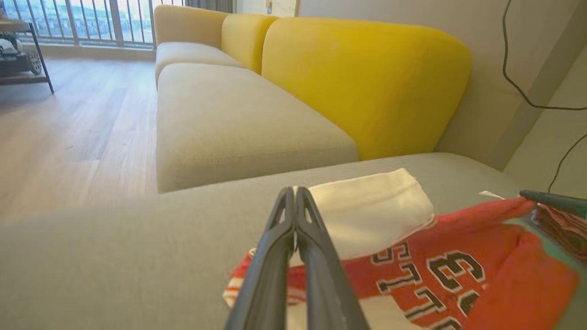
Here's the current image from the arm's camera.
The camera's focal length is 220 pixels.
### camera distance: the spot at column 57, row 52 less than the spot at column 178, row 283? Write 1 for yes and 0 for no.
0

### Give me the depth of the spot at column 344, row 137. In cm, please.
70.9 centimeters

### Please verify whether the lens is less than 10 centimeters from the spot at column 234, row 236. Write 1 for yes and 0 for no.
0

### Less than 400 centimeters from the camera: is that where the spot at column 107, row 81 is? Write 1 for yes and 0 for no.
1

### Roughly how far is the spot at column 234, row 236 from the spot at column 178, row 283 in the actual scene in cm?
7.5 centimeters

### 60 centimeters — is the spot at column 221, row 232 closer than that to the camera? Write 1 for yes and 0 for no.
1

### Find the distance between the spot at column 82, row 174 and the camera. In cm, please.
86.3 centimeters

